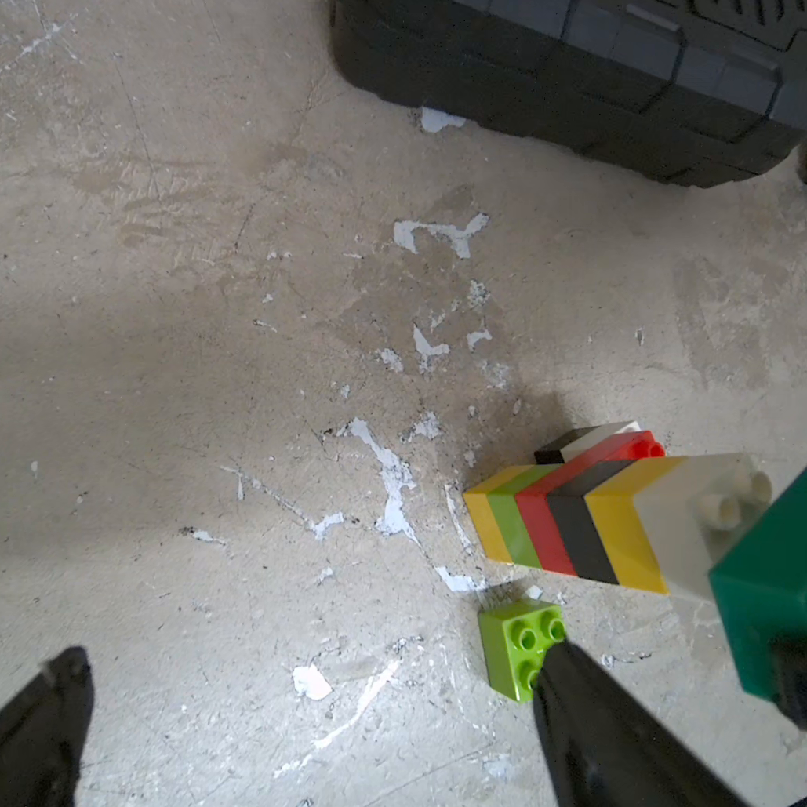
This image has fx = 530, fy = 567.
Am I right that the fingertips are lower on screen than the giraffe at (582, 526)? Yes.
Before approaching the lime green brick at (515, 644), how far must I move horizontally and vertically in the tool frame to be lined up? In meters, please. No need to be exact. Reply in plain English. Go 0.08m to the right and 0.11m down.
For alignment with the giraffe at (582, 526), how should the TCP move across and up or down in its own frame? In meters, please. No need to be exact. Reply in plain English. The gripper should go 0.09m to the right and 0.04m down.
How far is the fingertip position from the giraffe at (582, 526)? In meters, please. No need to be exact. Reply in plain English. Approximately 0.13m.
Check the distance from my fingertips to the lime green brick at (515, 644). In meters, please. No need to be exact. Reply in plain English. approx 0.17m
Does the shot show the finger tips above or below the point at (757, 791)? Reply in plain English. The finger tips appear above the point at (757, 791) in the shot.
